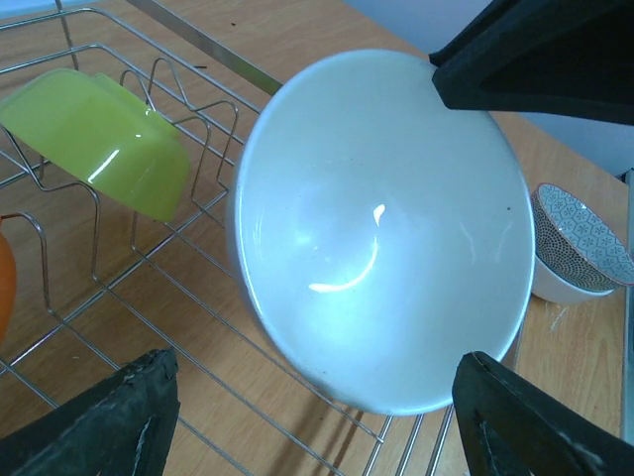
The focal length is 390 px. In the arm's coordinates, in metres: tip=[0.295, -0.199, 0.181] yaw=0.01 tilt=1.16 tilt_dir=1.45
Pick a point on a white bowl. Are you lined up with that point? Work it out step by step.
White bowl: pixel (381, 235)
Spot straight below the gripper: (229, 474)
Error right in the image ~ 0.042 m
Error up in the image ~ 0.083 m
Image right, in the arm's axes = (cos(yaw), sin(yaw)) = (cos(0.01), sin(0.01)) = (1.000, 0.010)
Image up, in the arm's axes = (-sin(yaw), cos(yaw)) = (-0.010, 1.000)
Move = error right * image right + error up * image up = 0.042 * (1.000, 0.010) + 0.083 * (-0.010, 1.000) = (0.041, 0.083) m
Goal = tip + move = (0.295, -0.199) + (0.041, 0.083) = (0.336, -0.116) m
Length of the move = sqrt(0.041**2 + 0.083**2) = 0.093 m
Lined up (within 0.02 m)? 0.093 >= 0.02, so no
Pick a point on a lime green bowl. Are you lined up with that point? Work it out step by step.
Lime green bowl: pixel (80, 119)
Spot straight below the gripper: (229, 474)
Error right in the image ~ -0.113 m
Error up in the image ~ 0.136 m
Image right, in the arm's axes = (cos(yaw), sin(yaw)) = (cos(0.01), sin(0.01)) = (1.000, 0.010)
Image up, in the arm's axes = (-sin(yaw), cos(yaw)) = (-0.010, 1.000)
Move = error right * image right + error up * image up = -0.113 * (1.000, 0.010) + 0.136 * (-0.010, 1.000) = (-0.114, 0.135) m
Goal = tip + move = (0.295, -0.199) + (-0.114, 0.135) = (0.181, -0.064) m
Length of the move = sqrt((-0.114)**2 + 0.135**2) = 0.177 m
Lined up (within 0.02 m)? 0.177 >= 0.02, so no
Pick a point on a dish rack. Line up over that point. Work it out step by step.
Dish rack: pixel (214, 128)
Spot straight below the gripper: (229, 474)
Error right in the image ~ -0.063 m
Error up in the image ~ 0.299 m
Image right, in the arm's axes = (cos(yaw), sin(yaw)) = (cos(0.01), sin(0.01)) = (1.000, 0.010)
Image up, in the arm's axes = (-sin(yaw), cos(yaw)) = (-0.010, 1.000)
Move = error right * image right + error up * image up = -0.063 * (1.000, 0.010) + 0.299 * (-0.010, 1.000) = (-0.066, 0.298) m
Goal = tip + move = (0.295, -0.199) + (-0.066, 0.298) = (0.229, 0.099) m
Length of the move = sqrt((-0.066)**2 + 0.298**2) = 0.305 m
Lined up to begin with (within 0.02 m)? 0.305 >= 0.02, so no
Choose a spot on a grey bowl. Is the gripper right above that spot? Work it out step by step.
Grey bowl: pixel (569, 255)
Spot straight below the gripper: (229, 474)
Error right in the image ~ 0.249 m
Error up in the image ~ 0.162 m
Image right, in the arm's axes = (cos(yaw), sin(yaw)) = (cos(0.01), sin(0.01)) = (1.000, 0.010)
Image up, in the arm's axes = (-sin(yaw), cos(yaw)) = (-0.010, 1.000)
Move = error right * image right + error up * image up = 0.249 * (1.000, 0.010) + 0.162 * (-0.010, 1.000) = (0.247, 0.164) m
Goal = tip + move = (0.295, -0.199) + (0.247, 0.164) = (0.542, -0.035) m
Length of the move = sqrt(0.247**2 + 0.164**2) = 0.296 m
Lined up (within 0.02 m)? 0.296 >= 0.02, so no
